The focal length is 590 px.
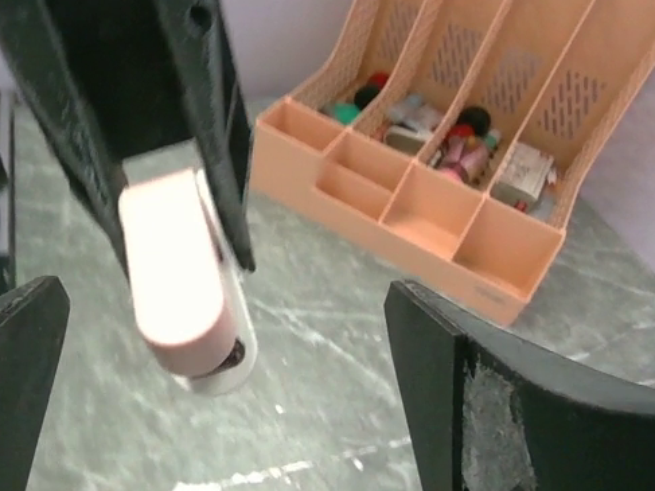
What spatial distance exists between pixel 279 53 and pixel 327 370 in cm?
46.3

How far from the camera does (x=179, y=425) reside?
461 millimetres

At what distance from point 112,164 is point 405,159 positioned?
47.5cm

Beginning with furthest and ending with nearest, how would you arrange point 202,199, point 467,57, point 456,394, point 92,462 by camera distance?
1. point 467,57
2. point 92,462
3. point 202,199
4. point 456,394

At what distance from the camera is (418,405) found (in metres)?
0.127

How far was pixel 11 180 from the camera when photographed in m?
0.594

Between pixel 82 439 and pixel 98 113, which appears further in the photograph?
pixel 82 439

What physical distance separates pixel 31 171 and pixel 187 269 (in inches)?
22.00

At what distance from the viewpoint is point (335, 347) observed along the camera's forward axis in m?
0.552

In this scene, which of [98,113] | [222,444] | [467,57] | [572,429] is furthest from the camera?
[467,57]

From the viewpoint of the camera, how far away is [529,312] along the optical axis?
64.7 cm

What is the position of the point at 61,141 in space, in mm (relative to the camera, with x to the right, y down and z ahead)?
(-84, -32, 172)

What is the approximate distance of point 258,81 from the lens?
814mm

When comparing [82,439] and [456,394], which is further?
[82,439]

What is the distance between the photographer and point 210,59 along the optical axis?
17.9cm

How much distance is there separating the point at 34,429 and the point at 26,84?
0.105 meters

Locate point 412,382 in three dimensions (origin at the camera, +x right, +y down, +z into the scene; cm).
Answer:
(1.8, 2.9, 13.1)

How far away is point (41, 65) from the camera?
16.8 cm

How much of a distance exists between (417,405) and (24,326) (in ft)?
0.276

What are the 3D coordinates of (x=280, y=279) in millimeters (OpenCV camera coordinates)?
(-49, 34, 592)

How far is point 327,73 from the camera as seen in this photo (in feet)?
2.426

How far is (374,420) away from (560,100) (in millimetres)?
501

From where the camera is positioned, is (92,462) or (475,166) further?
(475,166)
